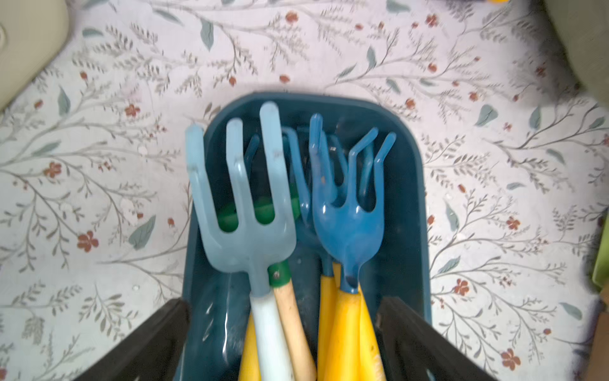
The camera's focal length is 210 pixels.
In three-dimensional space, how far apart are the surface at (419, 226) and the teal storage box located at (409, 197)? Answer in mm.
Approximately 22 mm.

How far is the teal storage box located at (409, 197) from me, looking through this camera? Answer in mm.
Approximately 162 mm.

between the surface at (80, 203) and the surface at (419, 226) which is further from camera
The surface at (80, 203).

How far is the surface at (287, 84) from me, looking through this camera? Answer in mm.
Approximately 231 mm.

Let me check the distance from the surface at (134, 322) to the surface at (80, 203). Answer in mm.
Approximately 116 mm.

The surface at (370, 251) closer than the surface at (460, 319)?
Yes.

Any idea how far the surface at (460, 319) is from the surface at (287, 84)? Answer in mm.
Approximately 278 mm.

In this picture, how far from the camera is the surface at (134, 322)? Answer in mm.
Approximately 187 mm.

